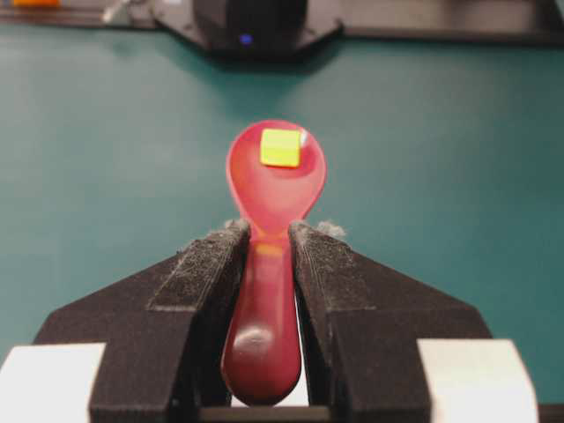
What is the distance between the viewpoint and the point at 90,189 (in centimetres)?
45.2

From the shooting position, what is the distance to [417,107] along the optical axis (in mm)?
559

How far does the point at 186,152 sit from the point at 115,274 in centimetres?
13.8

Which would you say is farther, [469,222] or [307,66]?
[307,66]

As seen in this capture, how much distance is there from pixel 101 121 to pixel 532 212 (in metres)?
0.377

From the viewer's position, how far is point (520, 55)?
64.0cm

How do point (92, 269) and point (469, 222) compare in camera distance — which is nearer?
point (92, 269)

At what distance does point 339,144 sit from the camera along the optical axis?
1.678 ft

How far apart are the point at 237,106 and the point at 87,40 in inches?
7.56

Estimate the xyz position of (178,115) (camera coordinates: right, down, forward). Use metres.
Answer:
(-0.091, -0.095, 0.523)

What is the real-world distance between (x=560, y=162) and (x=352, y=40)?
258 mm

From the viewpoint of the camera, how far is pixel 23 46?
586 millimetres

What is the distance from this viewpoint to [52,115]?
0.513m

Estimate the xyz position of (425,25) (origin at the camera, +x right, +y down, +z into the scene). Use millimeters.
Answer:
(171, -226, 669)

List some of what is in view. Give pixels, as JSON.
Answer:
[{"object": "block", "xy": [280, 146]}, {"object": "spoon", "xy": [274, 189]}]

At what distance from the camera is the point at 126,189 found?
1.493ft

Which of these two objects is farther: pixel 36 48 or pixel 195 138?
pixel 36 48

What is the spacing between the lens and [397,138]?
522 millimetres
